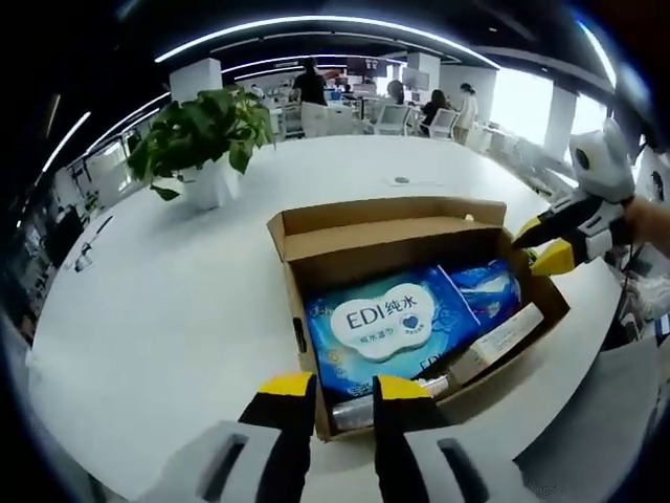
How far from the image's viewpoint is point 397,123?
214.5cm

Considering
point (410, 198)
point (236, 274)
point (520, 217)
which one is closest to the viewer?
point (236, 274)

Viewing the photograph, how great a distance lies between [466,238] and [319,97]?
2685 millimetres

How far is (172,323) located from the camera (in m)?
0.24

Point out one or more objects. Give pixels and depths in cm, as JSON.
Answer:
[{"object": "table", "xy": [157, 314], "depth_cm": 25.1}, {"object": "soft blue wipes pack", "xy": [382, 325], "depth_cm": 21.2}, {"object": "cardboard shoe box", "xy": [314, 225], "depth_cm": 34.0}, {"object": "long white carton", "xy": [496, 341], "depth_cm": 16.4}, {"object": "potted plant", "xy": [204, 136], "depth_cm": 29.5}, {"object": "tube", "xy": [361, 409], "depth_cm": 16.2}]

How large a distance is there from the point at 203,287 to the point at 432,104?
3.28 meters

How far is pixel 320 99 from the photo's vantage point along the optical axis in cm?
198.3

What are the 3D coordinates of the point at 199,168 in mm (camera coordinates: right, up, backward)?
(-302, 218, -344)

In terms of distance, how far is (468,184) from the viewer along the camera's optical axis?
55.8 cm

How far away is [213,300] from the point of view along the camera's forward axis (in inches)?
10.84

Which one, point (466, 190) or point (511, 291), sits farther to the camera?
point (466, 190)

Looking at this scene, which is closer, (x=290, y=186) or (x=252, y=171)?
(x=290, y=186)

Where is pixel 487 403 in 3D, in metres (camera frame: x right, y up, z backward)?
(0.160, -0.146, -0.178)

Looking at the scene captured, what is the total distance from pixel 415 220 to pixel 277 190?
0.34m

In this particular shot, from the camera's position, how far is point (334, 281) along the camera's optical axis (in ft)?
0.76

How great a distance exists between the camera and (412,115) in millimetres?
2479

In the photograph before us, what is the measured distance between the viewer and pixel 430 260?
253 millimetres

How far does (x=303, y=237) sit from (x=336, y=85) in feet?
19.24
